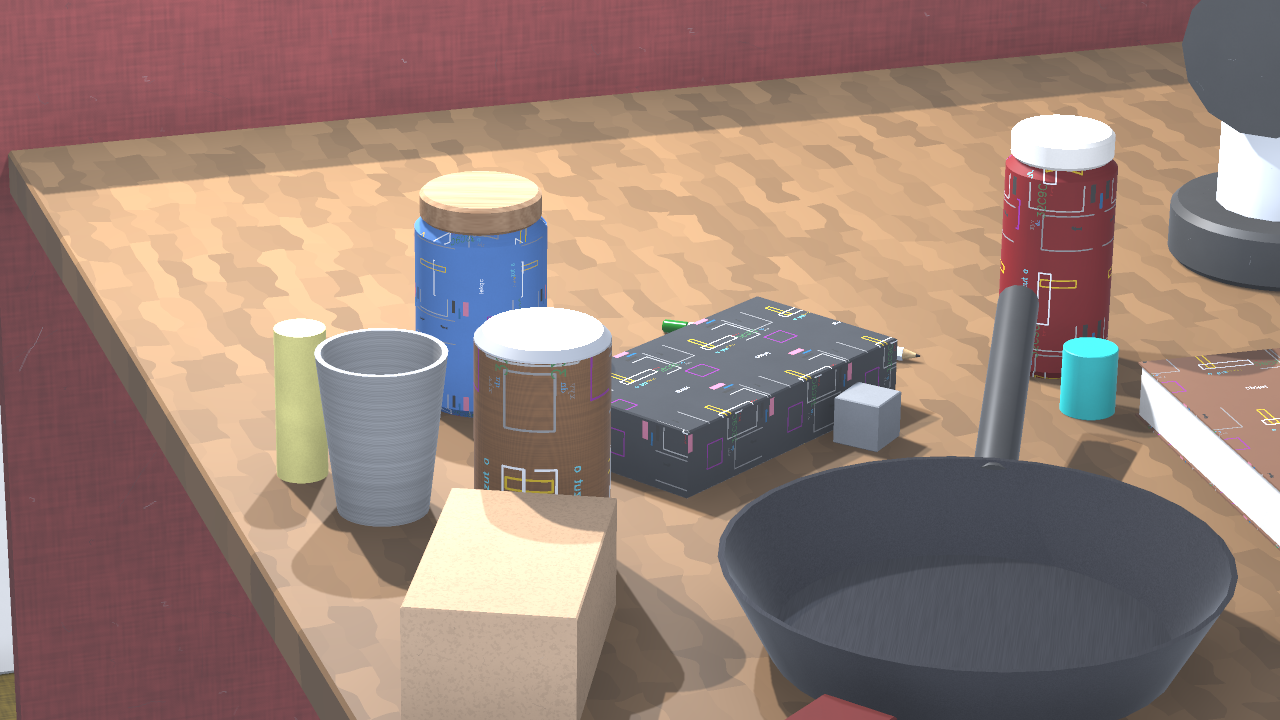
The maximum extent of the cup at pixel (382, 421) is roughly 0.10 m.
The cup at pixel (382, 421) is approximately 0.06 m in width.
The longest measurement of the cylinder at pixel (1089, 378) is around 0.04 m.
The cylinder at pixel (1089, 378) is roughly 0.03 m across.
